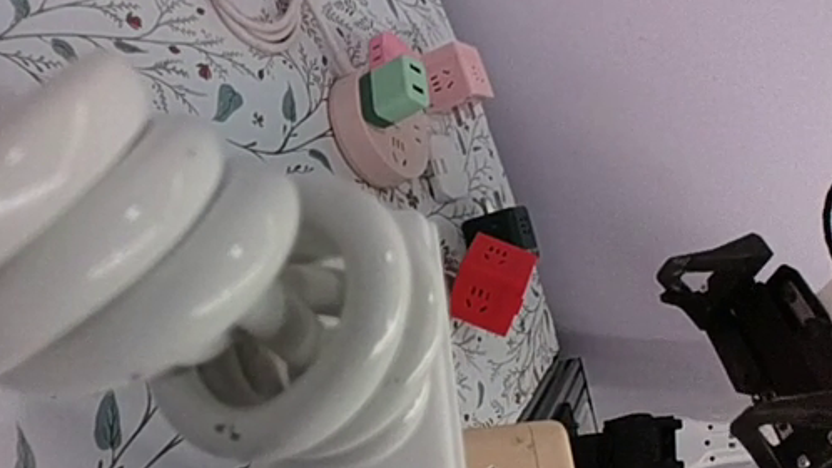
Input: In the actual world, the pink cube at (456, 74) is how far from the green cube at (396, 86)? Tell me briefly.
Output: Around 171 mm, point to point.
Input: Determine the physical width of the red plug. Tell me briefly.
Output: The red plug: about 59 mm.
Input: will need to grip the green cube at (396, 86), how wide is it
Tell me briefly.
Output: About 41 mm, judging by the image.
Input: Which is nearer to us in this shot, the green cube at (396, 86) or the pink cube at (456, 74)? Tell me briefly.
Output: The green cube.
